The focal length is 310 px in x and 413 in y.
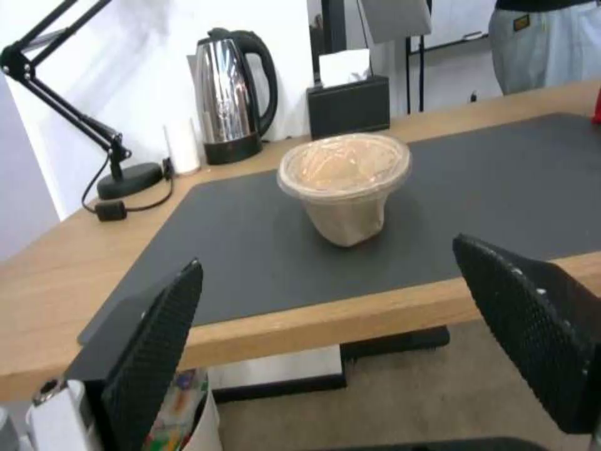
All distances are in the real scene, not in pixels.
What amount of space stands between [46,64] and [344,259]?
97.4 cm

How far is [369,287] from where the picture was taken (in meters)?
0.28

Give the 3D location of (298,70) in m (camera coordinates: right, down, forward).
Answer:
(0.000, -0.323, 0.817)

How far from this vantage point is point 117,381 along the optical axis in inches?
2.81

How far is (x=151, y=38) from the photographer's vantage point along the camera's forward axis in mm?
803

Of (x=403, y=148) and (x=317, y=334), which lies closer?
(x=317, y=334)

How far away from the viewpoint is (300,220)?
1.373ft

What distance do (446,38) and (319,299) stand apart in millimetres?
2746

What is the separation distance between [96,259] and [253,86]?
47.4 cm

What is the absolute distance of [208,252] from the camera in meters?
0.39

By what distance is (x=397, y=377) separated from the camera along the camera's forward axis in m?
1.27

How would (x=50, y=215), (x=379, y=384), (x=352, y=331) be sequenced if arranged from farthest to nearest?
(x=379, y=384) > (x=50, y=215) > (x=352, y=331)

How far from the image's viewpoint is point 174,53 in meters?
0.81

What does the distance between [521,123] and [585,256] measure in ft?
1.44

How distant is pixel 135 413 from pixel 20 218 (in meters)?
1.08

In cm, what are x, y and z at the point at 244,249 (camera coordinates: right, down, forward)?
(-6.8, 1.8, 38.0)

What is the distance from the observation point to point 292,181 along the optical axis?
329 millimetres

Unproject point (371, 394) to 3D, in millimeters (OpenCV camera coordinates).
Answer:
(293, 494, 1227)

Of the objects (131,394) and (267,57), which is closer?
(131,394)

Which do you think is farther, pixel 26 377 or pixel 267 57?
pixel 267 57

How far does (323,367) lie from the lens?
1.28m

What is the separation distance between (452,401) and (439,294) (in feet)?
3.62

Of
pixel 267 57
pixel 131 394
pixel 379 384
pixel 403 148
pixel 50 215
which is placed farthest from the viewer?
pixel 379 384
